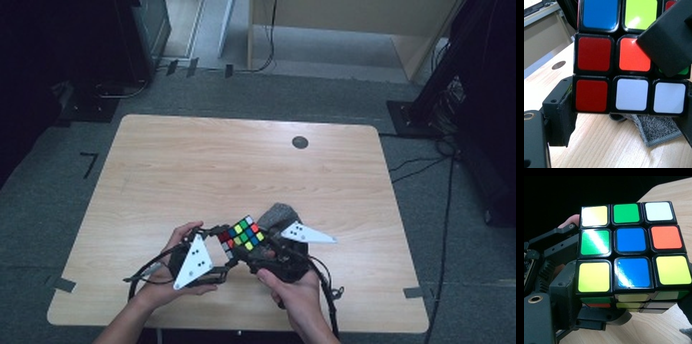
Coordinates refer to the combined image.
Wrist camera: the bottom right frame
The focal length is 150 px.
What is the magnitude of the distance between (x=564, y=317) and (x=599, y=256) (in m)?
0.033

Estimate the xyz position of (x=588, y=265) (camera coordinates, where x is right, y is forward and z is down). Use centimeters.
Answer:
(-1.0, 7.8, 0.3)

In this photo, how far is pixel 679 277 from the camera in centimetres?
7.1

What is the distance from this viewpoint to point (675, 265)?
73 mm

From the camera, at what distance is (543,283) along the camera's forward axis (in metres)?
0.146

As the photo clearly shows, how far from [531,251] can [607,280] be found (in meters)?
0.110

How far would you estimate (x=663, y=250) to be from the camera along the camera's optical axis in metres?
0.076

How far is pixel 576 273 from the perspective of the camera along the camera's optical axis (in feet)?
0.253

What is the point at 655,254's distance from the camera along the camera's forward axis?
0.076 metres

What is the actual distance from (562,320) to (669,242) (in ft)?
0.213

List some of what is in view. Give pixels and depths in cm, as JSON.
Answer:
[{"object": "cube", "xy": [632, 252], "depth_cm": 7.7}]

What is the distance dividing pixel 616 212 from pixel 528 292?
10.6cm

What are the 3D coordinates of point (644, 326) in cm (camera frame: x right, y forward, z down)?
(5.1, 21.1, 9.4)

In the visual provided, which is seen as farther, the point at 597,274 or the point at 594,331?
the point at 594,331

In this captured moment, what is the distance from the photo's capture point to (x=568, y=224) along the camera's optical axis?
6.63 inches

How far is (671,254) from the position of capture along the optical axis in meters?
0.075

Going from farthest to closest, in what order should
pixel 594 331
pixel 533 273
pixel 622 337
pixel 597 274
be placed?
1. pixel 594 331
2. pixel 622 337
3. pixel 533 273
4. pixel 597 274

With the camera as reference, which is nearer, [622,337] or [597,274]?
[597,274]
